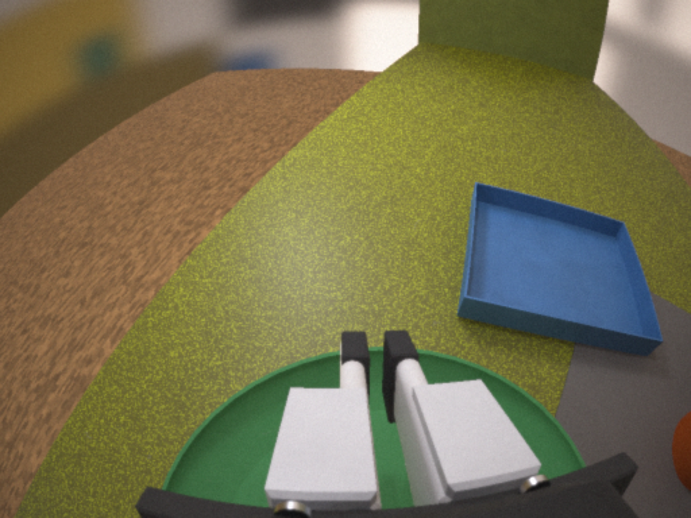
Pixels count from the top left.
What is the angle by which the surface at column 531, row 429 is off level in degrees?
29
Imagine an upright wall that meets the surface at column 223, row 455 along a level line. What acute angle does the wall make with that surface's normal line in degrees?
22
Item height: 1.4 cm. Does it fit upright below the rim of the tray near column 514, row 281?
yes
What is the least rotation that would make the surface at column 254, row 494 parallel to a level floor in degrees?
0
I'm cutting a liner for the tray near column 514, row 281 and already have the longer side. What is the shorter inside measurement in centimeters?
14.8
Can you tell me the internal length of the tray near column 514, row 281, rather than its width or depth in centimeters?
17.4
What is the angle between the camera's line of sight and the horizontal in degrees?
46
